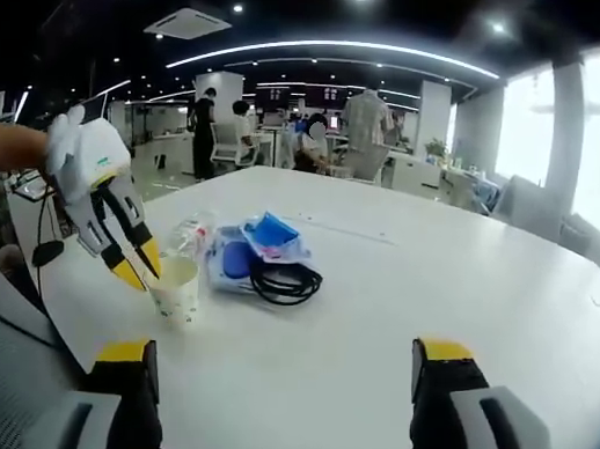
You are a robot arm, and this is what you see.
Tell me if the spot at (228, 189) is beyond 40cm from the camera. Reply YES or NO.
YES.
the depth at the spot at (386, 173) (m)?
About 3.103m.
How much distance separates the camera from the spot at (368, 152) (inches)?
About 100.1in.
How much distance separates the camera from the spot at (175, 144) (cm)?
About 442.2cm.
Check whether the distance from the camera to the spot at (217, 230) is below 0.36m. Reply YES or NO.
NO.
